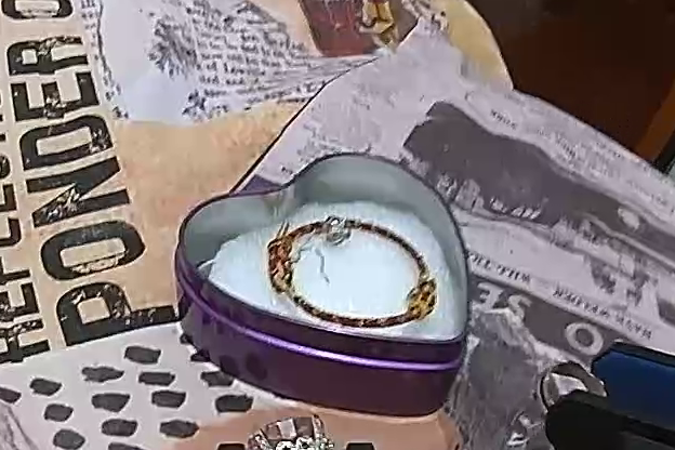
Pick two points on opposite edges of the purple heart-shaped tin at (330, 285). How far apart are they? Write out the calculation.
Physical span ≈ 9.5 cm
Endpoints: (175, 285), (468, 285)
Apparent span = 468 − 175 = 293 px
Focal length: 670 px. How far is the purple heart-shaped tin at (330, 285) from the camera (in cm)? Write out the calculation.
Distance from the camera = focal length × physical span / apparent span = 670 × 9.5 / 293 = 21.7 cm
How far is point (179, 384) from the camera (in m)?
0.213
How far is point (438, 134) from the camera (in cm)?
32.7
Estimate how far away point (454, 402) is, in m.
0.219
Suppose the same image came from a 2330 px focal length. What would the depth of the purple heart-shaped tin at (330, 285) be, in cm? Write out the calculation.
Distance from the camera = focal length × physical span / apparent span = 2330 × 9.5 / 293 = 75.5 cm
